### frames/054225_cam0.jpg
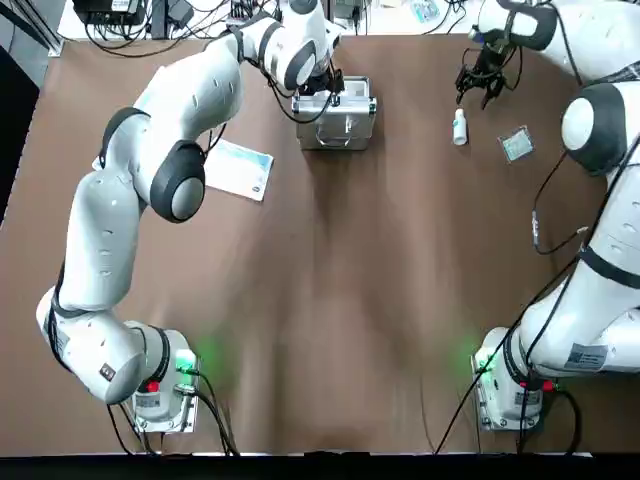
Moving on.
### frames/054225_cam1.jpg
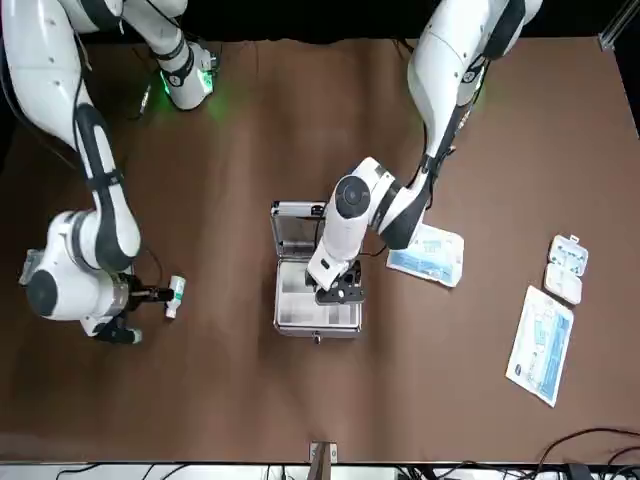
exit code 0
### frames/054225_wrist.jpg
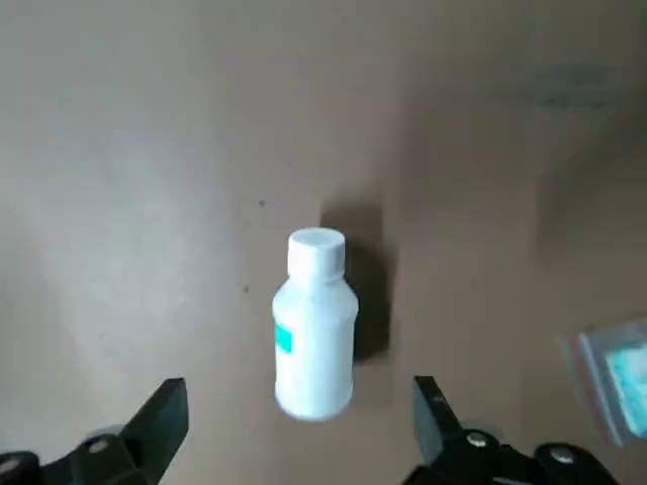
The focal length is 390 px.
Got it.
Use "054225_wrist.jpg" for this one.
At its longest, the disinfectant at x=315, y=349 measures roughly 11 cm.
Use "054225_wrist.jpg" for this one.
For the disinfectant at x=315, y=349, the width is 4 cm.
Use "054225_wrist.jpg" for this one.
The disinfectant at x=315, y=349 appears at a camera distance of 20 cm.
